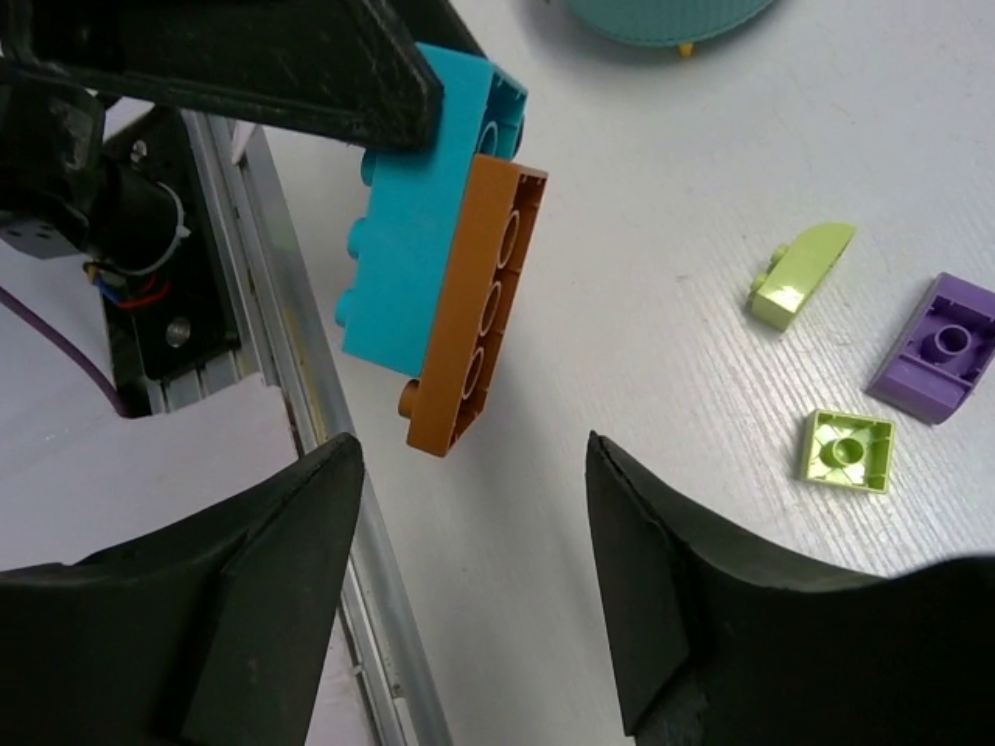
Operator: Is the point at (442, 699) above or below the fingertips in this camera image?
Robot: below
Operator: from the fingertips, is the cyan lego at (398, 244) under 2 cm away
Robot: no
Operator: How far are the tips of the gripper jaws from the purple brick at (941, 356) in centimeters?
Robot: about 22.6 cm
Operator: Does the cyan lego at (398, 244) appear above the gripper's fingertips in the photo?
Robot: yes
